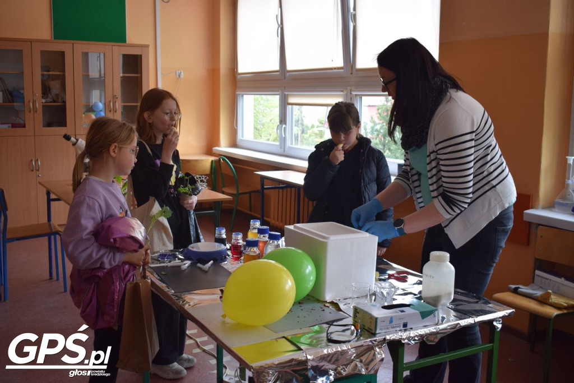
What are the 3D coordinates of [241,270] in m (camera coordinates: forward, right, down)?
(1.42, -0.12, 0.21)

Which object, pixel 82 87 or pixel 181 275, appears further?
pixel 82 87

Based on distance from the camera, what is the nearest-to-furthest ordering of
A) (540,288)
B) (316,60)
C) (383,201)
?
(383,201) < (540,288) < (316,60)

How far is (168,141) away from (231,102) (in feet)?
13.7

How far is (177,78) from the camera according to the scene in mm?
6289

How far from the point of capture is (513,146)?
2.94 meters

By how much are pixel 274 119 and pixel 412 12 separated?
2381mm

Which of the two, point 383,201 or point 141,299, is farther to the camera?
point 383,201

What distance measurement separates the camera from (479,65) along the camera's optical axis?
3053 mm

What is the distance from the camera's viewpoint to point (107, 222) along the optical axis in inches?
67.5

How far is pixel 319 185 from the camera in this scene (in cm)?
273

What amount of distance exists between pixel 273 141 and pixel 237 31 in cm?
146

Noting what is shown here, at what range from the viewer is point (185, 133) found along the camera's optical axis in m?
6.44

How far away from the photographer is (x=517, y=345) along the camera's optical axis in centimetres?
292

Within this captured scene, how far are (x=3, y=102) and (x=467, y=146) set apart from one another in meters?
4.84

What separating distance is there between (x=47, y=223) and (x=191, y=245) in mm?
2307

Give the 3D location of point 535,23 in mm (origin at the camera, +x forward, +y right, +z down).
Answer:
(2771, 1280, -866)

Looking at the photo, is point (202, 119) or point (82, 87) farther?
point (202, 119)

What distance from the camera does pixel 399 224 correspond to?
178cm

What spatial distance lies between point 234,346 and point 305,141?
414 cm

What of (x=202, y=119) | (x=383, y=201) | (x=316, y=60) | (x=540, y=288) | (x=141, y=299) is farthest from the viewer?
(x=202, y=119)

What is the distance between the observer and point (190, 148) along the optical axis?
6.54 m

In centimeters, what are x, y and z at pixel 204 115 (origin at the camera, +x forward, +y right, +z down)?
(655, -100, -93)
